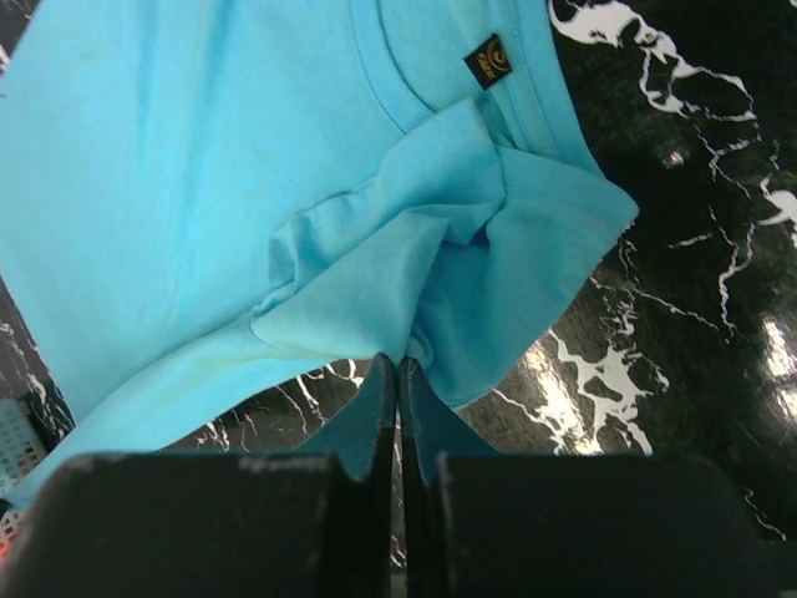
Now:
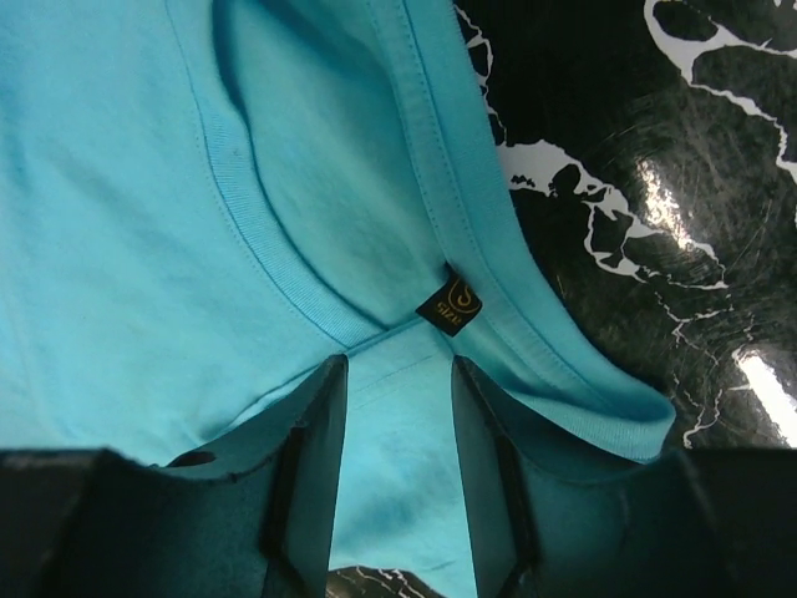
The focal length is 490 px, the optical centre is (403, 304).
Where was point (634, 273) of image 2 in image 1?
[679, 110]
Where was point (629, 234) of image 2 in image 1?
[675, 74]
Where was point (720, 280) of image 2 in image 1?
[748, 110]
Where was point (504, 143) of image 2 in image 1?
[586, 6]
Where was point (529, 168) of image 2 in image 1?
[604, 24]
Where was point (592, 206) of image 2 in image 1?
[648, 52]
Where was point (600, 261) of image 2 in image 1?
[652, 99]
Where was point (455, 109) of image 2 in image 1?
out of view
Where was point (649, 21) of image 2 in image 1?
out of view
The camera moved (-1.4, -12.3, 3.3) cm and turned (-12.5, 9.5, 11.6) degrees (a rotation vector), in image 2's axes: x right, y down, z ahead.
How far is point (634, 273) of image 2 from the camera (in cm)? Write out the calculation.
Match in image 1: (679, 110)
Lens distortion: small
Corrected for the turn = (679, 110) rotated by (12.5, -9.5, -11.6) degrees = (552, -56)
Parallax in y = -56 - 273 = -329 px
Pixels from centre = -56 - 304 = -360 px
Depth = (focal length · move down - pixels from centre · move ahead) / parallax = (490 · (-12.3) - (-360) · 3.3) / (-329) = (-6027 - (-1188)) / (-329) = -4839 / (-329) = 14.7 cm
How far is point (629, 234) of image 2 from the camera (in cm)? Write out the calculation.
Match in image 1: (675, 74)
Lens distortion: small
Corrected for the turn = (675, 74) rotated by (12.5, -9.5, -11.6) degrees = (543, -99)
Parallax in y = -99 - 234 = -333 px
Pixels from centre = -99 - 304 = -403 px
Depth = (focal length · move down - pixels from centre · move ahead) / parallax = (490 · (-12.3) - (-403) · 3.3) / (-333) = (-6027 - (-1329.9)) / (-333) = -4697.1 / (-333) = 14.1 cm
